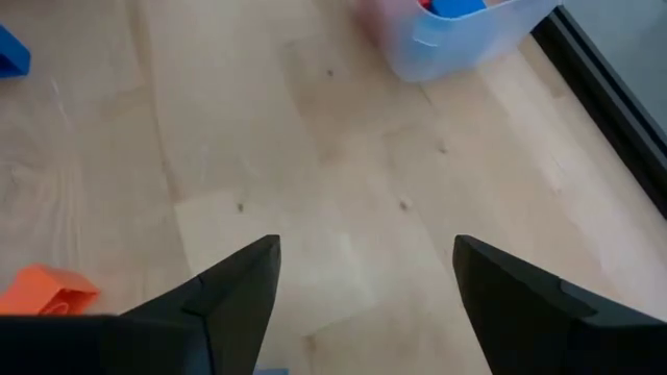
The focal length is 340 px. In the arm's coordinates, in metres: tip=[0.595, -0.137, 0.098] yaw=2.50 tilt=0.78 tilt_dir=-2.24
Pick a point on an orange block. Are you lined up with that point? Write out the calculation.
Orange block: pixel (47, 290)
Where the gripper would land if it went straight down: (348, 286)
Offset right in the picture ≈ -0.140 m
Offset up in the picture ≈ -0.008 m
Picture right, in the arm's axes = (cos(yaw), sin(yaw)) = (cos(2.50), sin(2.50)) = (-0.801, 0.598)
Picture up, in the arm's axes = (-sin(yaw), cos(yaw)) = (-0.598, -0.801)
Move = offset right * picture right + offset up * picture up = -0.140 * (-0.801, 0.598) + (-0.008) * (-0.598, -0.801) = (0.117, -0.077) m
Goal = tip + move = (0.595, -0.137) + (0.117, -0.077) = (0.712, -0.214) m
Length of the move = sqrt(0.117^2 + (-0.077)^2) = 0.140 m
Lined up (within 0.02 m)? 0.140 >= 0.02, so no
